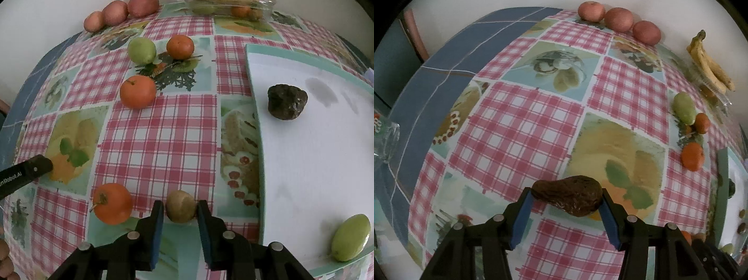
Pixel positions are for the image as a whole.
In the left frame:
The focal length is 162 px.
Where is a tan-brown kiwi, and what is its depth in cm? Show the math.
Pixel: (180, 206)
Endpoints: (178, 223), (183, 191)
Size in pixels = sqrt((183 - 178)^2 + (223 - 191)^2) = 32 px
True size ≈ 2.5 cm
Depth = focal length * true size / size in pixels = 162 * 2.5 / 32 = 12.7 cm
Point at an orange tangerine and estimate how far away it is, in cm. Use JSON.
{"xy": [112, 203], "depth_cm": 11.5}
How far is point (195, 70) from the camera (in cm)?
17.4
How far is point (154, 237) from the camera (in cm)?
7.9
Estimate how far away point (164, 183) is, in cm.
14.1
